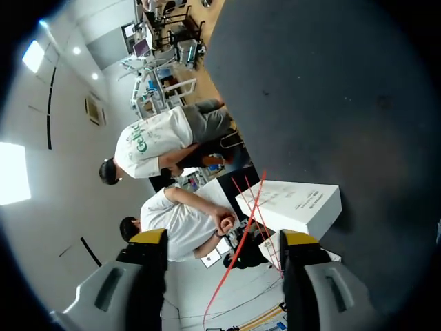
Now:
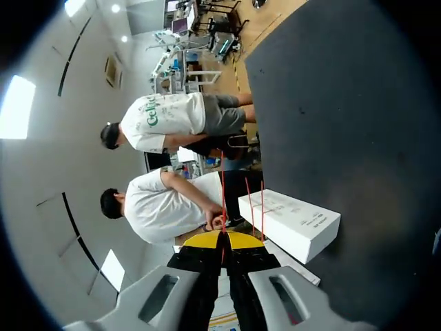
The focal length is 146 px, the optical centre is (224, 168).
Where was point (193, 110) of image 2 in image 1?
[177, 125]
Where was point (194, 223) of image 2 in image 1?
[206, 231]
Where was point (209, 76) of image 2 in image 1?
[187, 86]
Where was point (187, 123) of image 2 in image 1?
[175, 139]
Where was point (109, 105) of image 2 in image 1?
[100, 143]
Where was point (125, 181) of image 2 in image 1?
[138, 207]
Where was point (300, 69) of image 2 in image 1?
[250, 52]
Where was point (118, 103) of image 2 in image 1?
[109, 139]
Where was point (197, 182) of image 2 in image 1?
[199, 190]
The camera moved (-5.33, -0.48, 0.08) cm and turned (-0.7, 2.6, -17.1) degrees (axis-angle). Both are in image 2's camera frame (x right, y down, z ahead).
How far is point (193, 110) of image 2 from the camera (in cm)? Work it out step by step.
Match in image 1: (177, 125)
Lens distortion: too large to triangulate
Depth by eye: about 95.7 cm
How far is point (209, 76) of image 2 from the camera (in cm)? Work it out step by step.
Match in image 1: (187, 86)
Lens distortion: too large to triangulate
Depth by eye: about 293.9 cm
